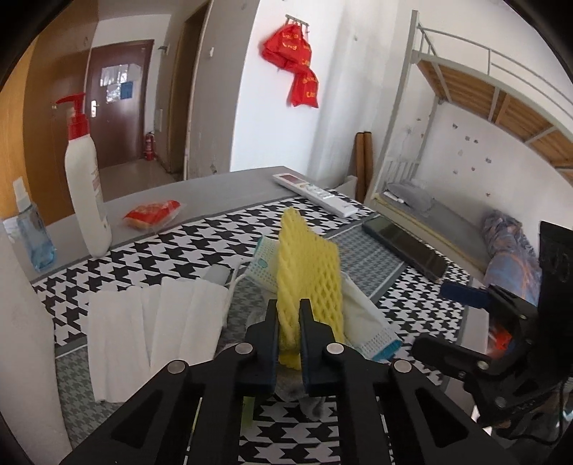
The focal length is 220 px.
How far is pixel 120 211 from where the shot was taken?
0.282 meters

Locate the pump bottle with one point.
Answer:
(86, 186)

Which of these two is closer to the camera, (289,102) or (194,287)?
(194,287)

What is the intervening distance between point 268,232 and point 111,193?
8.139 ft

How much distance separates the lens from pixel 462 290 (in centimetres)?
16.1

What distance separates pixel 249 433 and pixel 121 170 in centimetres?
343.5

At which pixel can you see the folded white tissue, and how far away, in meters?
(154,329), 0.140 meters

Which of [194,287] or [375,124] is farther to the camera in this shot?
[375,124]

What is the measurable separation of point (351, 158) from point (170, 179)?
2.034 m

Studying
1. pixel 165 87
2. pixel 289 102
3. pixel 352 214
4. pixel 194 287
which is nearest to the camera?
pixel 194 287

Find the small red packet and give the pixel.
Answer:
(152, 213)

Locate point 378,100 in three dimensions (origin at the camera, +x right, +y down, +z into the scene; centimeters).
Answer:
(96.4, -159.2, 181.6)

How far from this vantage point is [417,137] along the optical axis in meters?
1.681

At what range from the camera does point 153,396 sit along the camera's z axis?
48 mm

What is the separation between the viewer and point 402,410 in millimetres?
47

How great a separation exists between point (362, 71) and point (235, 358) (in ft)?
7.413

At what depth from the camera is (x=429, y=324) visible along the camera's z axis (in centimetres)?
21.2

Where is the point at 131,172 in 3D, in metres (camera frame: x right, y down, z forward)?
(-2.113, -1.035, 2.294)

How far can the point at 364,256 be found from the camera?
0.298m

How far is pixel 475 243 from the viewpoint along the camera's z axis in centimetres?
117.5
